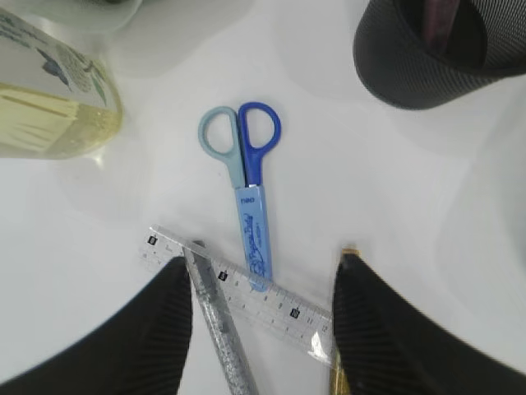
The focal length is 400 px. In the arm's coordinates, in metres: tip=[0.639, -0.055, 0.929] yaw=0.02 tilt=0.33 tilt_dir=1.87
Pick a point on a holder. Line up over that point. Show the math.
Holder: at (426, 67)
Where the gripper would land: (277, 196)
Error right in the image: about 0.068 m
Error up in the image: about 0.069 m
Image right, in the arm's axes = (cos(yaw), sin(yaw)) = (cos(0.02), sin(0.02)) = (1.000, 0.020)
Image up, in the arm's axes = (-sin(yaw), cos(yaw)) = (-0.020, 1.000)
Move = error right * image right + error up * image up = 0.068 * (1.000, 0.020) + 0.069 * (-0.020, 1.000) = (0.067, 0.070) m
New position = tip + move = (0.639, -0.055) + (0.067, 0.070) = (0.706, 0.015) m
Distance to move = sqrt(0.067^2 + 0.070^2) = 0.097 m
Lined up before moving (within 0.02 m)? 0.097 >= 0.02, so no
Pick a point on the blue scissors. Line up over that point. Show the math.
Blue scissors: at (247, 182)
Where the gripper would land: (277, 196)
Error right in the image: about -0.020 m
Error up in the image: about 0.009 m
Image right, in the arm's axes = (cos(yaw), sin(yaw)) = (cos(0.02), sin(0.02)) = (1.000, 0.020)
Image up, in the arm's axes = (-sin(yaw), cos(yaw)) = (-0.020, 1.000)
Move = error right * image right + error up * image up = -0.020 * (1.000, 0.020) + 0.009 * (-0.020, 1.000) = (-0.020, 0.009) m
New position = tip + move = (0.639, -0.055) + (-0.020, 0.009) = (0.619, -0.046) m
Distance to move = sqrt((-0.020)^2 + 0.009^2) = 0.022 m
Lined up before moving (within 0.02 m)? 0.022 >= 0.02, so no
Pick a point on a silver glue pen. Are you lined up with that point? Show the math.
Silver glue pen: at (219, 329)
Where the gripper would land: (277, 196)
Error right in the image: about -0.038 m
Error up in the image: about -0.084 m
Image right, in the arm's axes = (cos(yaw), sin(yaw)) = (cos(0.02), sin(0.02)) = (1.000, 0.020)
Image up, in the arm's axes = (-sin(yaw), cos(yaw)) = (-0.020, 1.000)
Move = error right * image right + error up * image up = -0.038 * (1.000, 0.020) + (-0.084) * (-0.020, 1.000) = (-0.036, -0.085) m
New position = tip + move = (0.639, -0.055) + (-0.036, -0.085) = (0.603, -0.140) m
Distance to move = sqrt((-0.036)^2 + (-0.085)^2) = 0.092 m
Lined up (within 0.02 m)? 0.092 >= 0.02, so no
